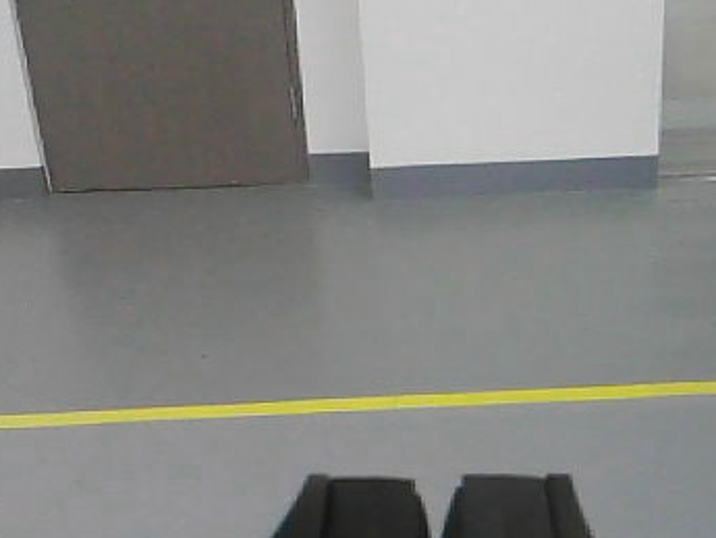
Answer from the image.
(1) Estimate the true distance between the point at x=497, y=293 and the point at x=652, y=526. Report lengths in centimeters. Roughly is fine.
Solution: About 103 cm.
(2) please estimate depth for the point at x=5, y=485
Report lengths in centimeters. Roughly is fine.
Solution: Estimated at 191 cm.
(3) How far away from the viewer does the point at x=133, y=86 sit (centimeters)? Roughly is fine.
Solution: The point at x=133, y=86 sits about 357 cm away.
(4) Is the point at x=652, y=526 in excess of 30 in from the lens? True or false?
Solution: true
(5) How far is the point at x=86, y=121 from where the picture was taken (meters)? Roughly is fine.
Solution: Approximately 3.62 m.
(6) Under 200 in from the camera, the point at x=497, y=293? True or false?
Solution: true
